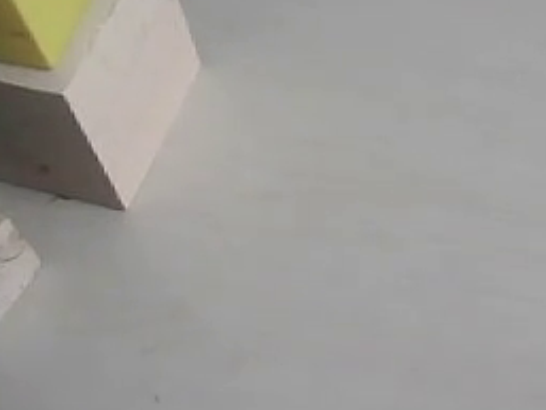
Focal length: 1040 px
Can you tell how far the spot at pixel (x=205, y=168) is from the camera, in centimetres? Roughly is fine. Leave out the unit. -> 46
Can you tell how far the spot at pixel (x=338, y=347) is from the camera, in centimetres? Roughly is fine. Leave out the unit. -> 40
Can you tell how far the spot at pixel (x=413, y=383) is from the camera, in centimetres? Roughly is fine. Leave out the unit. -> 39
